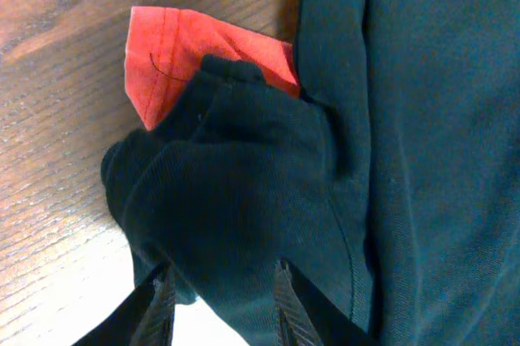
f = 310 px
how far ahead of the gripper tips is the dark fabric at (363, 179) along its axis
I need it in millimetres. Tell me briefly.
Approx. 48 mm.
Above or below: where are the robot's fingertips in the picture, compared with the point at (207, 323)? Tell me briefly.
The robot's fingertips appear above the point at (207, 323) in the picture.
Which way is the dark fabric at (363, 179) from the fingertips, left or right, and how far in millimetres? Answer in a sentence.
It's 60 mm to the right.
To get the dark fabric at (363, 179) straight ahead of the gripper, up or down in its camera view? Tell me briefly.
Up, toward the dark fabric at (363, 179).
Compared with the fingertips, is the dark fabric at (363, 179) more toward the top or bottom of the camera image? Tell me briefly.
The dark fabric at (363, 179) is nearer the top of the camera image than the fingertips.
